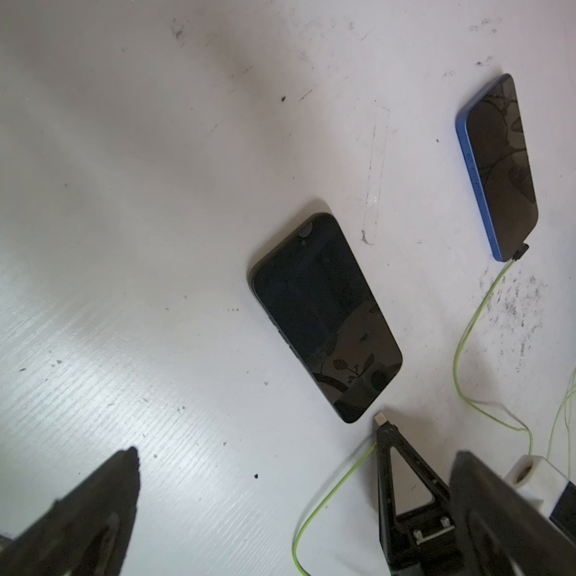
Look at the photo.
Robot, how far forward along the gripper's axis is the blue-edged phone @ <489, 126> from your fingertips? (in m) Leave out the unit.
0.238
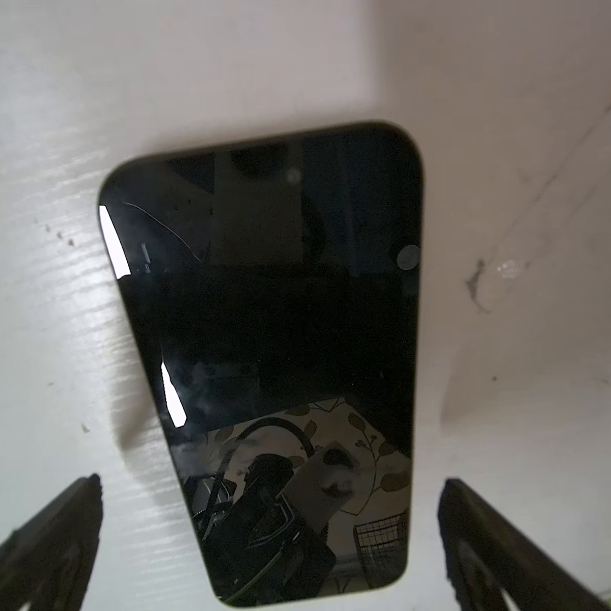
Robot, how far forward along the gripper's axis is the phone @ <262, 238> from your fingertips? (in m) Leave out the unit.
0.015
